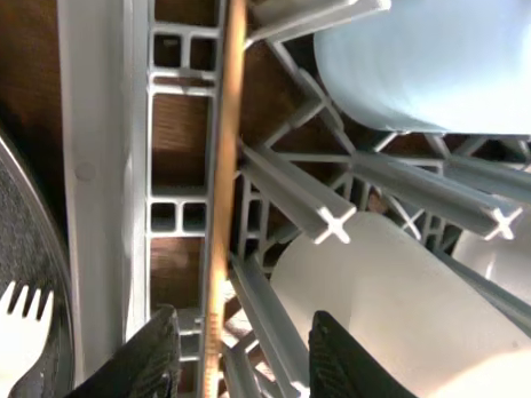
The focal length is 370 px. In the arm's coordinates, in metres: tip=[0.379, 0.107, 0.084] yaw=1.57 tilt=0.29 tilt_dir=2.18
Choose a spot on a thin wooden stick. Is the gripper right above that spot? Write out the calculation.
Thin wooden stick: pixel (218, 183)
Where the gripper would land: (199, 228)
Gap right in the image: about 0.007 m
Gap up in the image: about 0.022 m
Image right, in the arm's axes = (cos(yaw), sin(yaw)) = (cos(1.57), sin(1.57)) = (0.001, 1.000)
Image up, in the arm's axes = (-sin(yaw), cos(yaw)) = (-1.000, 0.001)
Move = gap right * image right + gap up * image up = 0.007 * (0.001, 1.000) + 0.022 * (-1.000, 0.001) = (-0.022, 0.007) m
Goal = tip + move = (0.379, 0.107) + (-0.022, 0.007) = (0.357, 0.114) m
Distance to move = sqrt((-0.022)^2 + 0.007^2) = 0.023 m
Lined up (within 0.02 m)? 0.023 >= 0.02, so no
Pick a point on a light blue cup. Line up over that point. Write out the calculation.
Light blue cup: pixel (448, 45)
Where the gripper would land: (199, 228)
Gap right in the image: about 0.052 m
Gap up in the image: about 0.070 m
Image right, in the arm's axes = (cos(yaw), sin(yaw)) = (cos(1.57), sin(1.57)) = (0.001, 1.000)
Image up, in the arm's axes = (-sin(yaw), cos(yaw)) = (-1.000, 0.001)
Move = gap right * image right + gap up * image up = 0.052 * (0.001, 1.000) + 0.070 * (-1.000, 0.001) = (-0.070, 0.052) m
Goal = tip + move = (0.379, 0.107) + (-0.070, 0.052) = (0.309, 0.159) m
Distance to move = sqrt((-0.070)^2 + 0.052^2) = 0.087 m
Lined up to begin with (within 0.02 m)? 0.087 >= 0.02, so no
